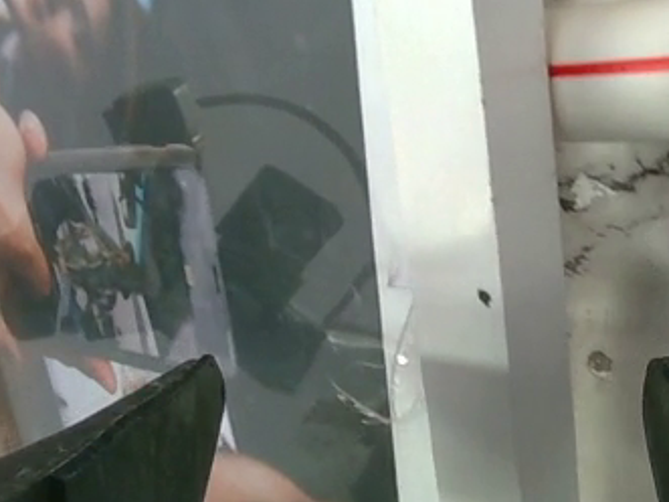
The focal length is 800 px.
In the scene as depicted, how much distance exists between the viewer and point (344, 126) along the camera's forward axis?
179mm

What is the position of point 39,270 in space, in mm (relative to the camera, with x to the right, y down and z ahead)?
(-106, 7, 307)

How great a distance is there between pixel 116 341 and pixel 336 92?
0.461 feet

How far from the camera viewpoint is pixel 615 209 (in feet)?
0.522

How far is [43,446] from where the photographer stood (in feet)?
0.362

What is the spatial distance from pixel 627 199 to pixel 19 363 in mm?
271

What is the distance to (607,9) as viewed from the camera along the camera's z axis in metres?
0.133

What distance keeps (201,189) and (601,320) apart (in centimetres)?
11.3

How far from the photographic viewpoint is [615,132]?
13.7cm

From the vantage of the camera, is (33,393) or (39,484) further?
(33,393)

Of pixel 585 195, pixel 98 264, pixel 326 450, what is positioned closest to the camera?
pixel 585 195

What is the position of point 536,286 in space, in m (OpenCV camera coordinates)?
(0.035, 0.006, 0.133)

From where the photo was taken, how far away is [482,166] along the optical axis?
0.126 meters

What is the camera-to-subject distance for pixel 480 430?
0.457 feet

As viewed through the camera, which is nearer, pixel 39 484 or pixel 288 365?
pixel 39 484

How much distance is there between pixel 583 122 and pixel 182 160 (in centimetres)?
12.2

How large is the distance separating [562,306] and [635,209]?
0.033 metres

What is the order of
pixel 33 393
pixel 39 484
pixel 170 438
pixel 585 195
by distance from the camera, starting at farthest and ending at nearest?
pixel 33 393
pixel 585 195
pixel 170 438
pixel 39 484

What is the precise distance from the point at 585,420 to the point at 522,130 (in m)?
0.078

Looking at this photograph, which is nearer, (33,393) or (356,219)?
(356,219)

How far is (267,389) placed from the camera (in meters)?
0.224

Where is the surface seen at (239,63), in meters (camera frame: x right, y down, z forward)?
(-0.022, -0.045, 0.199)

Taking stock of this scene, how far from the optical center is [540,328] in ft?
0.442
